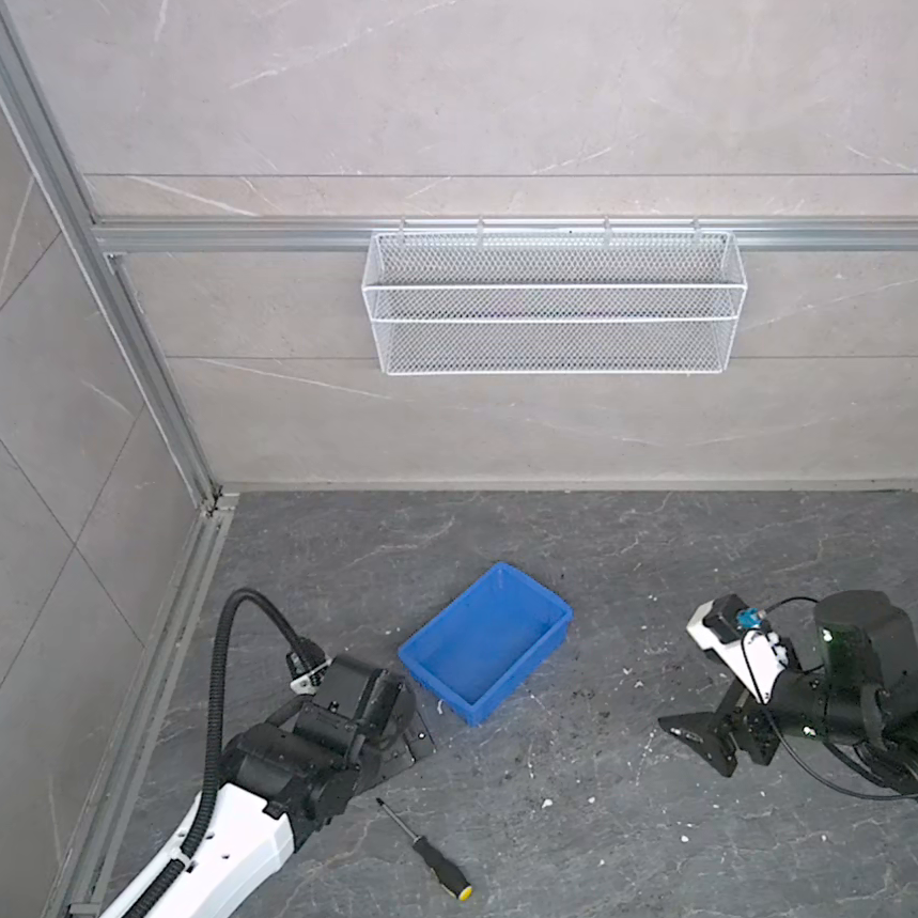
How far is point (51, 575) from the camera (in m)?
0.90
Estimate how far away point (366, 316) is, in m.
0.89
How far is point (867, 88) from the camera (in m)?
0.83
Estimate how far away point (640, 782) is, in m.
0.92
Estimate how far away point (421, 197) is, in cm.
91.4
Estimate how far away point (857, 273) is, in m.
1.00
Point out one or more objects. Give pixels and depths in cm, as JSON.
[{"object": "white wire mesh basket", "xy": [430, 315], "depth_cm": 95.9}]
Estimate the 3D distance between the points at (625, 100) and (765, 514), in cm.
61.8
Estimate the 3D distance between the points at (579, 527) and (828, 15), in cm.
68.5
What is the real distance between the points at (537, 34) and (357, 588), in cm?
70.9
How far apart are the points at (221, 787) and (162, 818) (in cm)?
45.3
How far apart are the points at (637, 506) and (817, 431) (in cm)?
29.7
